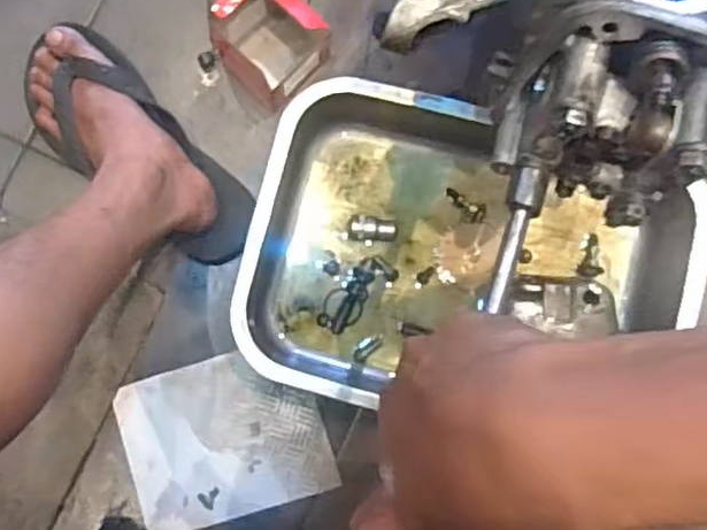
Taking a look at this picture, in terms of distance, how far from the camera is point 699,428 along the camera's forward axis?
7.37 inches

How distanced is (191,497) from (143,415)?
0.08 m

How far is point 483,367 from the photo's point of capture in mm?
236

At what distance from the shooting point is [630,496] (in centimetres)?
19.2

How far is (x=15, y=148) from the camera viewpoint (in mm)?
680

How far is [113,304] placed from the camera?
0.65m

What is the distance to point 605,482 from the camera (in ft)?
0.63

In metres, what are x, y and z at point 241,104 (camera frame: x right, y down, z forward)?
(-0.111, -0.155, 0.692)

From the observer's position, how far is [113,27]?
694mm

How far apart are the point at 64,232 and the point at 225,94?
272 millimetres

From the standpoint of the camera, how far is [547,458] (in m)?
0.20

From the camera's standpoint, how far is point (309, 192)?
0.69 meters

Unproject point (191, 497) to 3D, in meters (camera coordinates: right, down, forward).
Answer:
(-0.151, 0.208, 0.668)

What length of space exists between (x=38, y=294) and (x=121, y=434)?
0.946 feet

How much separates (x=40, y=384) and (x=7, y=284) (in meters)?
0.06

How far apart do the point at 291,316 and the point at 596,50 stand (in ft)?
1.36

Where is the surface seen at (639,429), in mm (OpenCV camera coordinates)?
(65, 38, 194)
